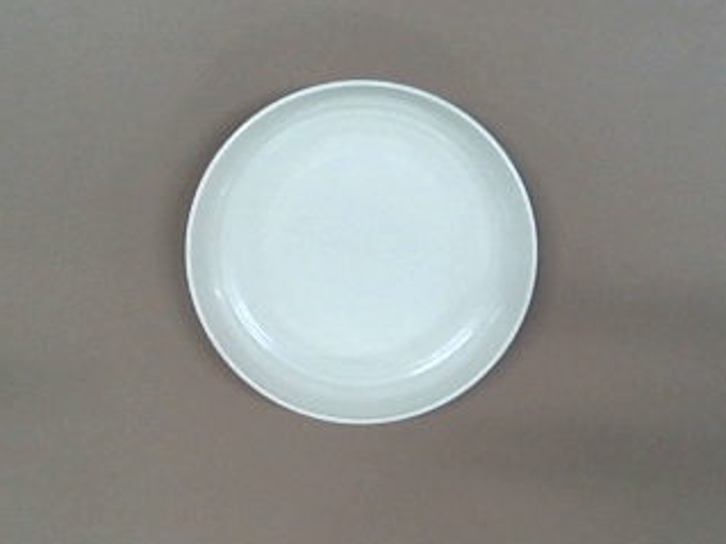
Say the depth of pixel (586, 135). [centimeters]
The depth is 50.9 centimeters.

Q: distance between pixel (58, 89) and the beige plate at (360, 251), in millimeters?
They're about 194 millimeters apart.

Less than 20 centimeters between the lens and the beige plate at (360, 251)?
no

